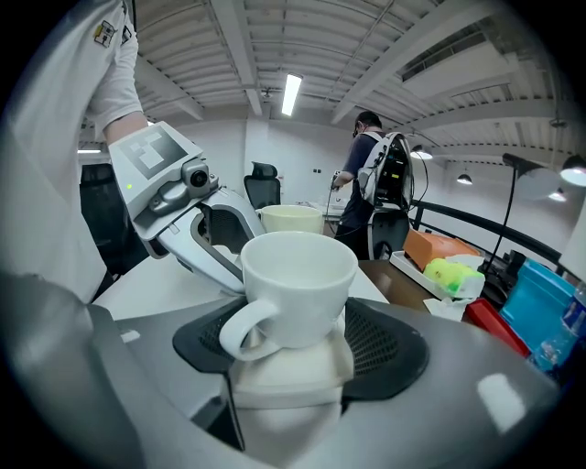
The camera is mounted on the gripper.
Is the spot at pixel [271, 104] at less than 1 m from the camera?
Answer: nope
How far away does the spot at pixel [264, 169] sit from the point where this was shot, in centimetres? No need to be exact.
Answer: 136
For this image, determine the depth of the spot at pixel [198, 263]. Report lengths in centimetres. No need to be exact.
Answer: 10
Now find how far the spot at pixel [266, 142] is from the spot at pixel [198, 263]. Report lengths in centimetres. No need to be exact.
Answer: 375
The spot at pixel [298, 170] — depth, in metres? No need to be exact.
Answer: 3.51
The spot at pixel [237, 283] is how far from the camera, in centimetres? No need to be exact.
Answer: 11
